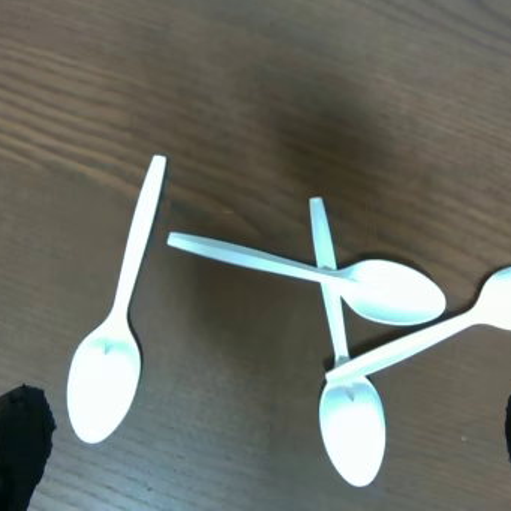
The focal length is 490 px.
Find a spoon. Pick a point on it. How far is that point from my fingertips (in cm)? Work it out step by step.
Where the fingertips would meet: at (268, 414), depth ≈ 9.5 cm
Spoon: at (105, 366), depth ≈ 26.5 cm
Ahead = object depth - fingertip depth = 26.5 - 9.5 = 17.0 cm
Right of the fingertips ≈ -9.1 cm
Down from the fingertips ≈ 3.4 cm
Distance = √(ahead² + right² + down²) = √(17.0² + (-9.1)² + 3.4²) = 19.6 cm
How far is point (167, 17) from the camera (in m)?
0.34
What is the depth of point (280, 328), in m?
0.29
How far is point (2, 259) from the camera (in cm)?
28.2
